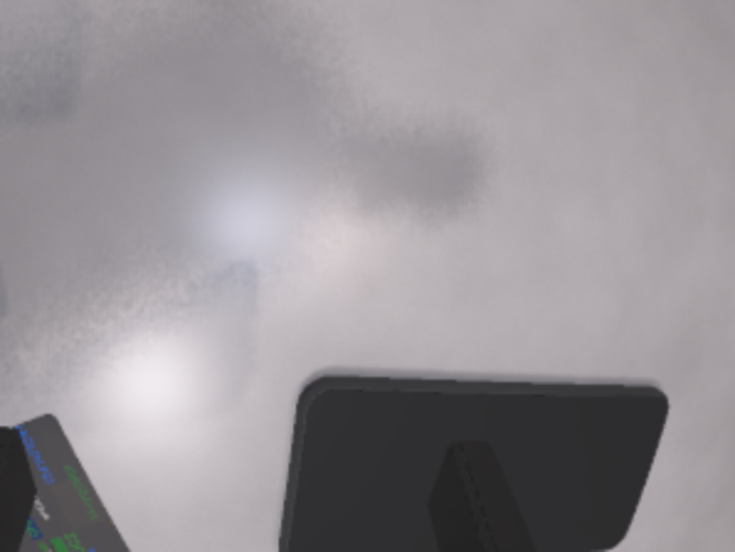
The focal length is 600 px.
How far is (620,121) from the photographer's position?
19.8 centimetres

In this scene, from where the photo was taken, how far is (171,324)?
0.547 ft

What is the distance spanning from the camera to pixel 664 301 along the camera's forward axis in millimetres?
218

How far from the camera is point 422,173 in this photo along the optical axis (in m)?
0.180

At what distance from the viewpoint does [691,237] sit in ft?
0.712

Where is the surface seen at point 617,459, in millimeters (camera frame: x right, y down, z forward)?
(100, 68, 216)

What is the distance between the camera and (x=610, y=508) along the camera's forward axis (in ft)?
0.725

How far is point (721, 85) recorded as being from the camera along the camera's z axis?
0.210 meters

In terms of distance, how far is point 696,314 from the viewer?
22.5 centimetres
